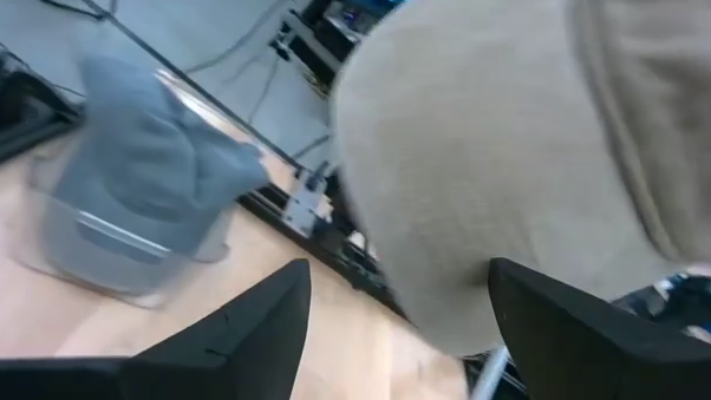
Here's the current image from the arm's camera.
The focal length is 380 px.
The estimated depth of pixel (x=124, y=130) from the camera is 34.9 centimeters.
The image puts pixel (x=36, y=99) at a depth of 43.3 centimeters.
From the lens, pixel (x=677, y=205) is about 11.7 centimeters away.
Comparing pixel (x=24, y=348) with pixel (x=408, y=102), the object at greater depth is pixel (x=24, y=348).
